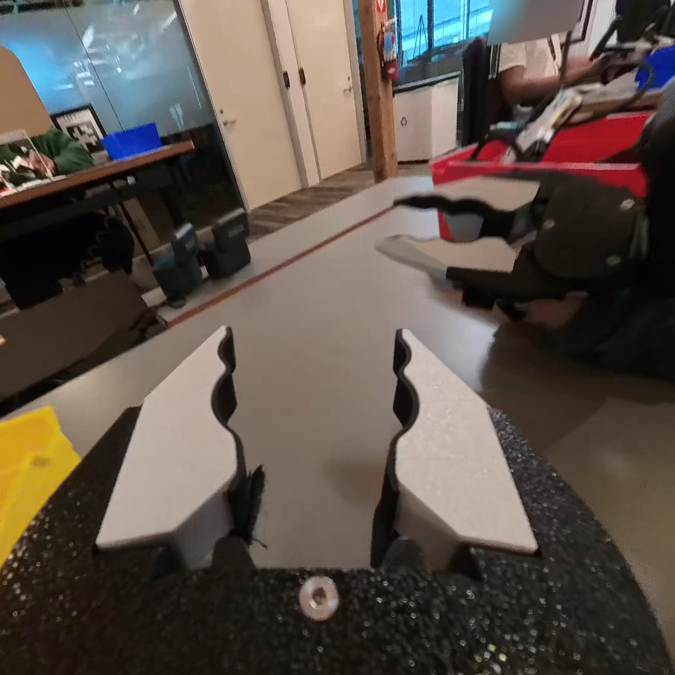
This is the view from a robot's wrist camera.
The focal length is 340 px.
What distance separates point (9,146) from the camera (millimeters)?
I'd estimate 1435 mm.
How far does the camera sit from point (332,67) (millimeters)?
Depth: 4478 mm.
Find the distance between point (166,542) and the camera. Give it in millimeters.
That's 56 mm.
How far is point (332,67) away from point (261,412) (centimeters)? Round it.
Just about 537 cm.
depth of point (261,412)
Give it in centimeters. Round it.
Estimated at 29 cm.
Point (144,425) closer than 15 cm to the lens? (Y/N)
Y
